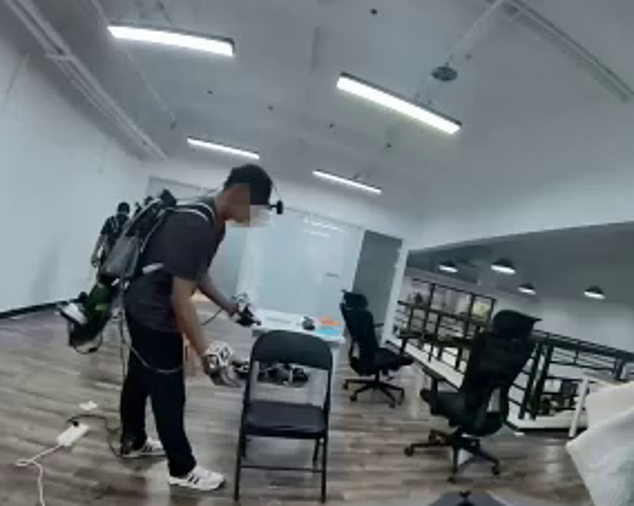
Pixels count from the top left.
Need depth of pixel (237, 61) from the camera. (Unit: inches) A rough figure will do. Its depth is about 183 inches.
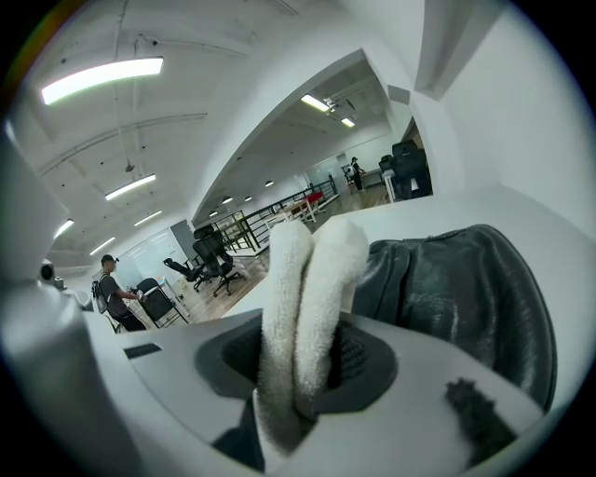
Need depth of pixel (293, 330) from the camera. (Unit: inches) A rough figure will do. Its depth is about 3 inches.
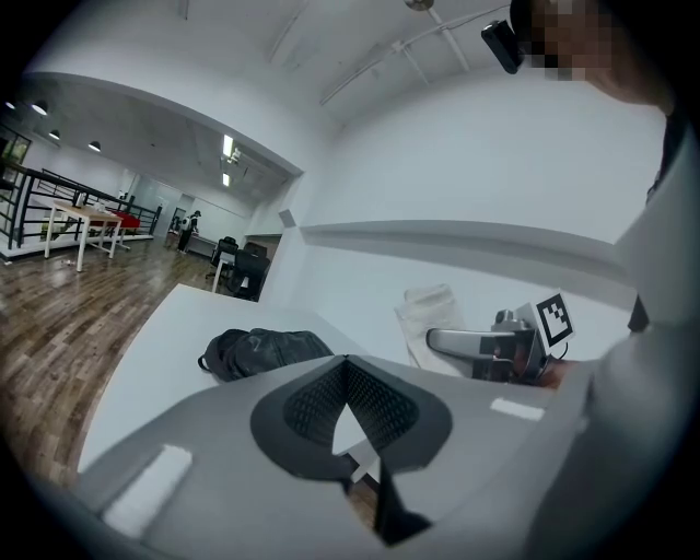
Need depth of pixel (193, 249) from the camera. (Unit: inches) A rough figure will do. Its depth is about 168 inches.
